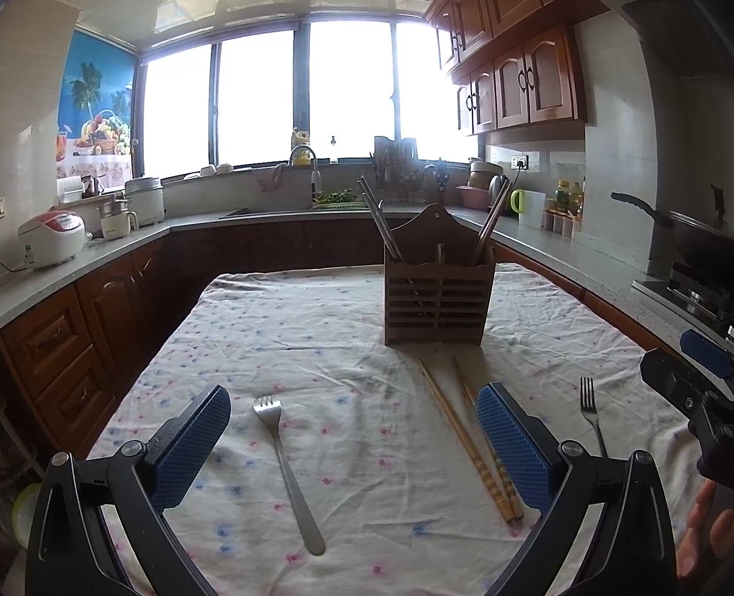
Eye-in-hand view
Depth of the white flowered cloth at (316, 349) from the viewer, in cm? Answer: approximately 39.9 centimetres
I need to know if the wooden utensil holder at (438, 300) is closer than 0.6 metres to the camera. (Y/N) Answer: Y
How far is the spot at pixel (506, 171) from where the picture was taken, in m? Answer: approximately 1.726 metres
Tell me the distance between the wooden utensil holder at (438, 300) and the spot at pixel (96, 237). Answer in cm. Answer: approximately 174.9 centimetres
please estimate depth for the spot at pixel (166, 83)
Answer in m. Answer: approximately 1.507 metres
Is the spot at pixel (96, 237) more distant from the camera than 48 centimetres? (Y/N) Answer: Y
